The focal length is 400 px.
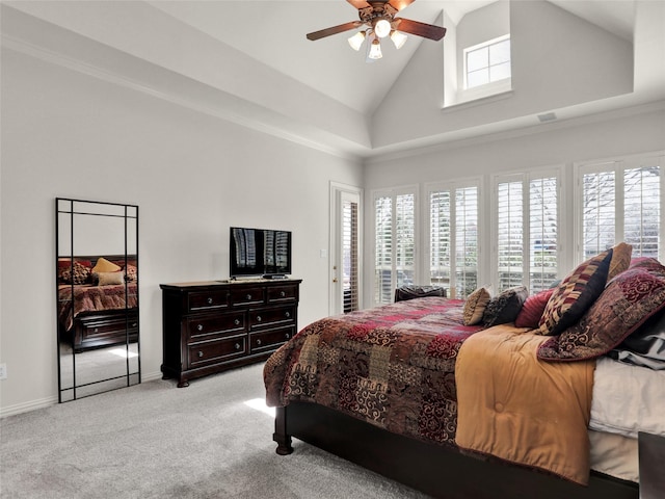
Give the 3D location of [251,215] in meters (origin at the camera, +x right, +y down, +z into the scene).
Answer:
(-0.96, -0.40, 4.71)

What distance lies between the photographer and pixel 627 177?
13.9 feet

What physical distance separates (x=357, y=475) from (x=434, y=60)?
191 inches

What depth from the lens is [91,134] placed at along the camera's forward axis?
3.40 m

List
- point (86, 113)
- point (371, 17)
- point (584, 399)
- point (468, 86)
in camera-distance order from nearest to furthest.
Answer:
point (584, 399)
point (371, 17)
point (86, 113)
point (468, 86)

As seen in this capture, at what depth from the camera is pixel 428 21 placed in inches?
192

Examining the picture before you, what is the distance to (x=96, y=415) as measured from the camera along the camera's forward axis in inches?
115

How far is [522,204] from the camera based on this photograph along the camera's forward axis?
4.87 metres

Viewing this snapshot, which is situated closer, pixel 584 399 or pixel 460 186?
pixel 584 399

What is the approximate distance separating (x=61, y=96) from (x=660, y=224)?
18.5 ft

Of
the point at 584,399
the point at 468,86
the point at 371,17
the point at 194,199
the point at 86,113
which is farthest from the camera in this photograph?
the point at 468,86

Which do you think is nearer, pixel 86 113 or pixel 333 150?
pixel 86 113

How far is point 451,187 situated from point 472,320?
3532mm

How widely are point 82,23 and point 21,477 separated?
9.73 feet

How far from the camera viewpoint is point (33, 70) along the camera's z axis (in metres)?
3.09

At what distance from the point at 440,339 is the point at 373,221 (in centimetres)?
446

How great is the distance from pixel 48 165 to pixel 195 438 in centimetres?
240

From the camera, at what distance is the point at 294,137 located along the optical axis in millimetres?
5199

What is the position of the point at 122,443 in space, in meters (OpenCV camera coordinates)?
(-1.31, 1.21, 2.47)

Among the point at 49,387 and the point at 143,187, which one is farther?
the point at 143,187

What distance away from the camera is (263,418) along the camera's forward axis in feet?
9.36

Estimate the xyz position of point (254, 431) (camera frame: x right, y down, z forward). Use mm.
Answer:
(-520, 1208, 2631)

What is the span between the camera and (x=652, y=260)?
200 cm
